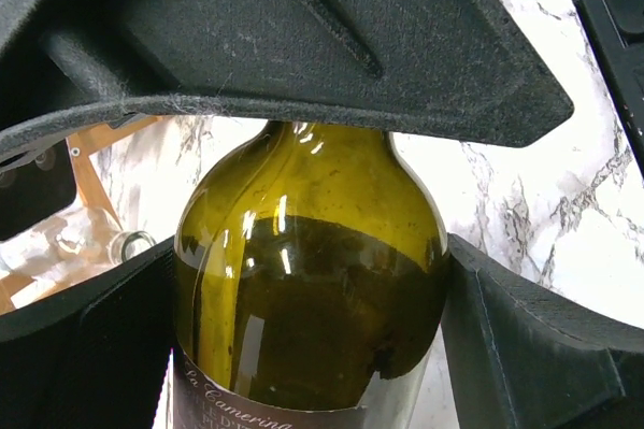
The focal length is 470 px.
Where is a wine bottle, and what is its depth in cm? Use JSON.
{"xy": [311, 257], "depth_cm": 9.7}
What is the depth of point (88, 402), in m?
0.086
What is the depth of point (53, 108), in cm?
9.4
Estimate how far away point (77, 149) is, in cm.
40.0
